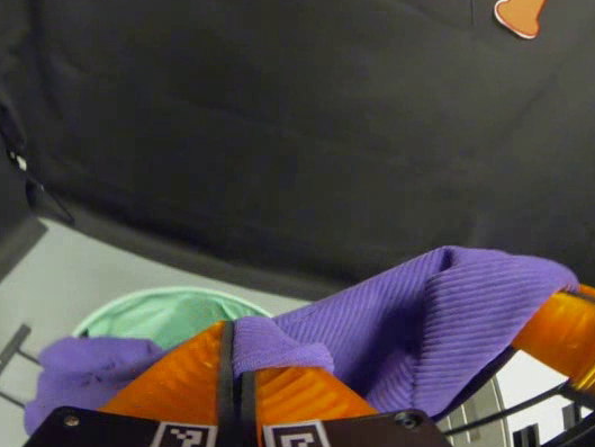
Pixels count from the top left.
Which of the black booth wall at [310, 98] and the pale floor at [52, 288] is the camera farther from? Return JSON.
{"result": "pale floor"}

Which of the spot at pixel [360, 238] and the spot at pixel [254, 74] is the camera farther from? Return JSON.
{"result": "spot at pixel [360, 238]"}

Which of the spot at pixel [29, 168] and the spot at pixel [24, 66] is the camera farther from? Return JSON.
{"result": "spot at pixel [29, 168]"}

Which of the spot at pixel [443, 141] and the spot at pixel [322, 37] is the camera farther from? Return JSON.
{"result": "spot at pixel [443, 141]"}

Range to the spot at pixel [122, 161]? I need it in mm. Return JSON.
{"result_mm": 753}

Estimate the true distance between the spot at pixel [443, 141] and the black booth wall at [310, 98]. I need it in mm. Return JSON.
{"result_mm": 309}

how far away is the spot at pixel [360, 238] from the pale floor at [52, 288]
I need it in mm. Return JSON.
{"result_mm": 808}

